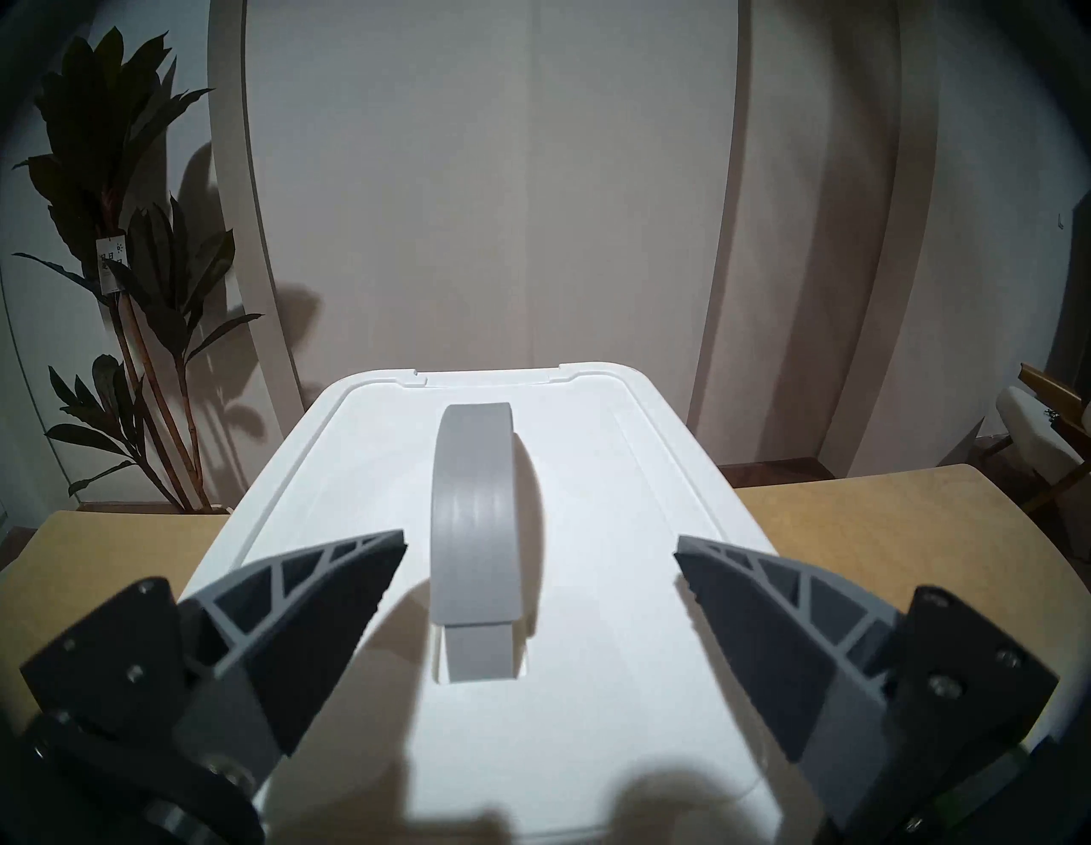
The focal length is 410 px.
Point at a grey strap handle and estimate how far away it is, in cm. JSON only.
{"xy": [473, 513], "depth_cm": 11.5}
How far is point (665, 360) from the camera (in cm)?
125.6
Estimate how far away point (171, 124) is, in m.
0.758
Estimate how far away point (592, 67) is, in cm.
86.4
